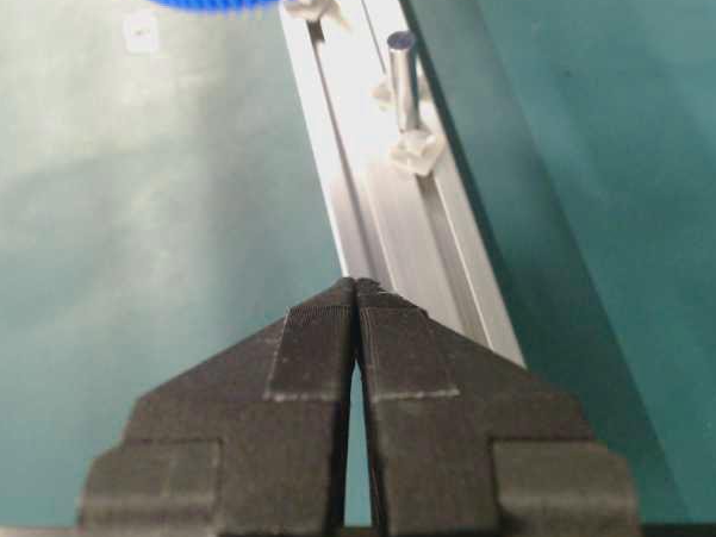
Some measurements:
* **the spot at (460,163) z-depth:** 354 mm
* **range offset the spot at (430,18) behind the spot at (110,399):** 77 mm
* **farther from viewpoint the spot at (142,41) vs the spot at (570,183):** the spot at (142,41)
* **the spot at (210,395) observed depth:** 95 mm
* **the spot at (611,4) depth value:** 391 mm
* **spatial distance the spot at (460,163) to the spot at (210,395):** 275 mm
